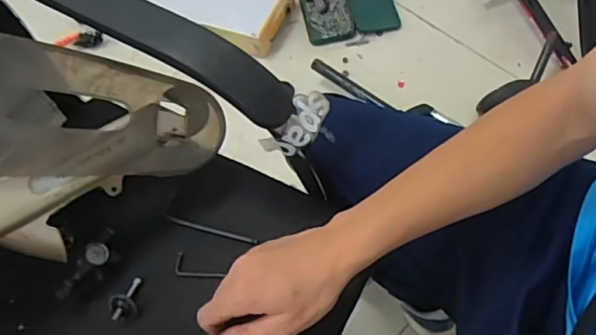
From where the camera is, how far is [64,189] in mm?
501

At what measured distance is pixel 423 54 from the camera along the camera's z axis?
1.218 meters

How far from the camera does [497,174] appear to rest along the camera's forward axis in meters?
0.390

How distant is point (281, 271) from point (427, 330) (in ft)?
1.866

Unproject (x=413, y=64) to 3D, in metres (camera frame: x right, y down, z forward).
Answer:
(0.281, -0.251, 1.196)

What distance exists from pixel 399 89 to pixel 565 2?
541 millimetres

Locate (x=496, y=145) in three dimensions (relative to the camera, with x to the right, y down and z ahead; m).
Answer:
(0.155, -0.017, 0.378)

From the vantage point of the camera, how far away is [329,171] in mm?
568

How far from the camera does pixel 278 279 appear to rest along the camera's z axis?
0.413 metres

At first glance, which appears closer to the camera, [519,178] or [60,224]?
[519,178]

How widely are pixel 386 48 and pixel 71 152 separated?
2.944 feet

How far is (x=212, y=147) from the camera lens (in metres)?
0.564

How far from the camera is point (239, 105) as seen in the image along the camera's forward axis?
17.62 inches

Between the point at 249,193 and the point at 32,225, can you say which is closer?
the point at 32,225

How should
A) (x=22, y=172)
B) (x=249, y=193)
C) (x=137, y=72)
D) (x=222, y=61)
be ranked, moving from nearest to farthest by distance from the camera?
(x=222, y=61) → (x=22, y=172) → (x=137, y=72) → (x=249, y=193)

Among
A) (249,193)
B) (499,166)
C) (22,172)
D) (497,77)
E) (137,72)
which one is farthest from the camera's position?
(497,77)

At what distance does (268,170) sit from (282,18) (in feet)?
2.494

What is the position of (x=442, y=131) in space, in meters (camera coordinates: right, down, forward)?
(0.165, -0.041, 0.558)

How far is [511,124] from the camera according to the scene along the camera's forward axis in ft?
1.223

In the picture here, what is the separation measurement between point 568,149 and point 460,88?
806 millimetres

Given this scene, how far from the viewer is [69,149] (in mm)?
505

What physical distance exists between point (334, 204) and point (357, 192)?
29 mm
